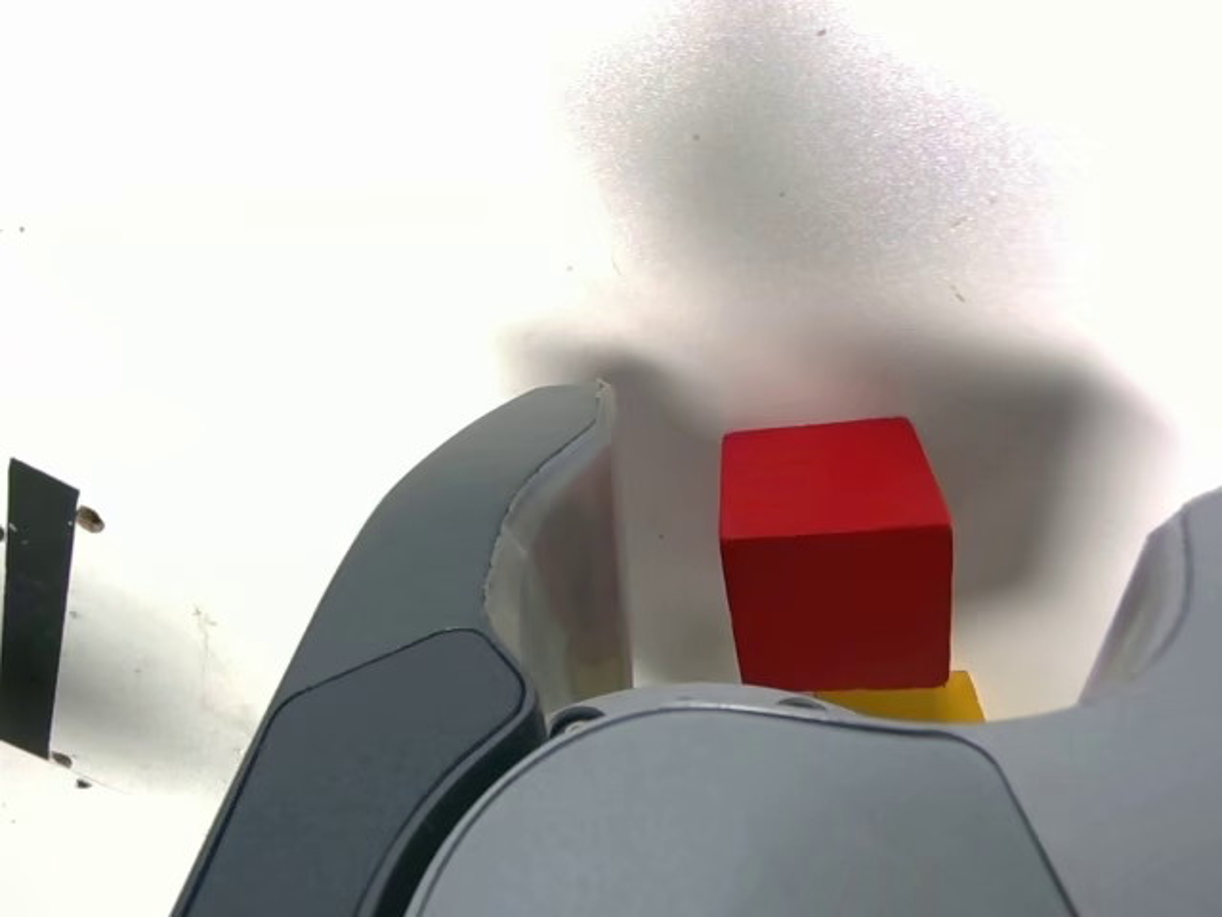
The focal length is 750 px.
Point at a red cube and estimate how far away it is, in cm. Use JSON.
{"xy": [835, 549], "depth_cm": 12.3}
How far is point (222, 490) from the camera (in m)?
0.20
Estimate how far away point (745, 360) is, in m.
0.16
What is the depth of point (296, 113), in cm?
14.5
